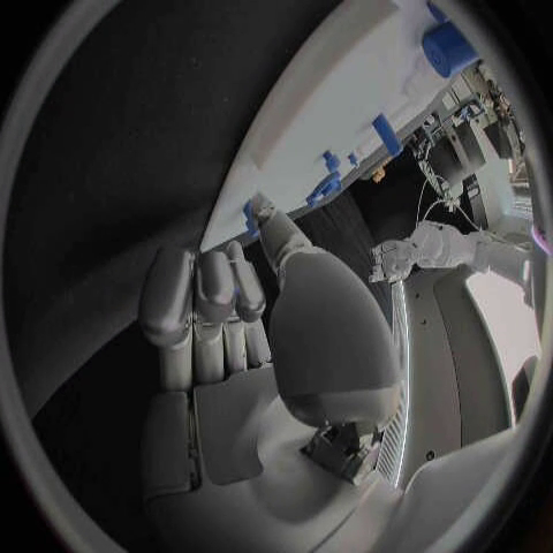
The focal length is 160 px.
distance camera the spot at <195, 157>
Approximately 6.9 cm
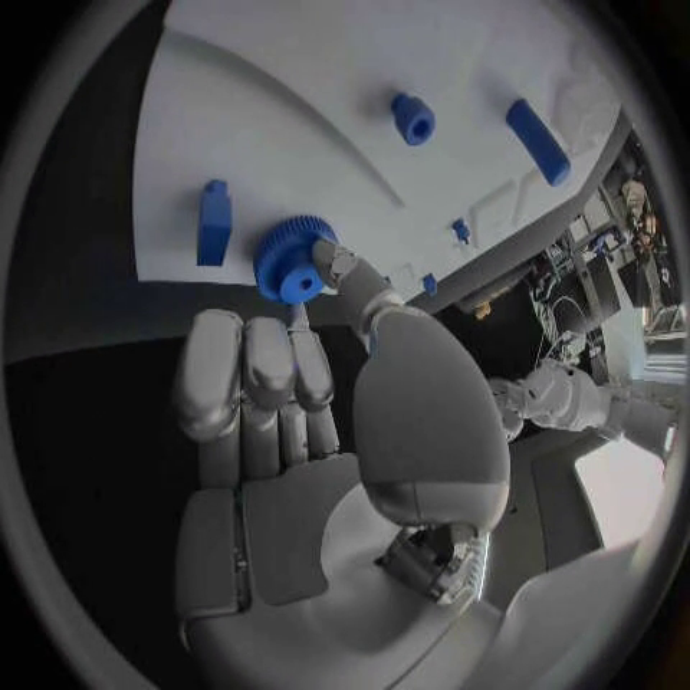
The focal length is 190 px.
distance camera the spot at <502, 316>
Approximately 217.4 cm
